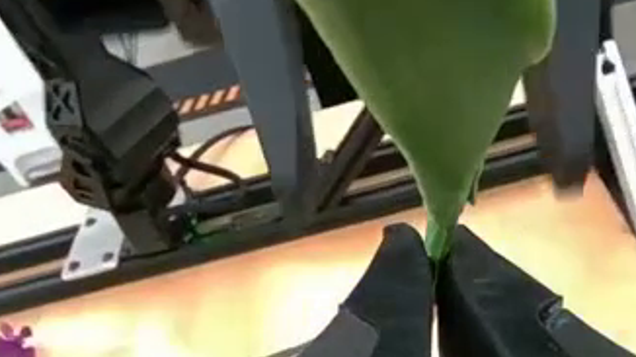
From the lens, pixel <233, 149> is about 641 millimeters away.
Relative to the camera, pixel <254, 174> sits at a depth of 592 millimeters.
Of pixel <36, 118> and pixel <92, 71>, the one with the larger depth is pixel <36, 118>.
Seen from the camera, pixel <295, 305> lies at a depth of 473 millimeters.
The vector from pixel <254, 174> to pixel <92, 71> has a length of 184 millimeters.
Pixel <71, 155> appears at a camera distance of 470 millimeters.
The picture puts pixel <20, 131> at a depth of 2355 millimeters.
